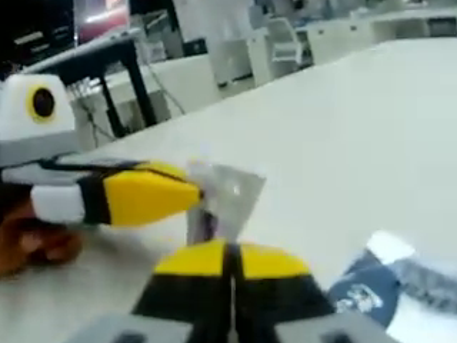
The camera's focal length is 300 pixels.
(1) From this vantage point, how far off is the counter at (449, 133) (meters)?
Solution: 0.226 meters
(2) Say the depth of the spot at (80, 260). (Unit: meters)
Solution: 0.213 meters
(3) For this image, determine the depth of the dark packet at (429, 297). (Unit: meters)
Solution: 0.105 meters
(4) Looking at this photo, what's the depth of the spot at (188, 308) (meters)?
Solution: 0.075 meters
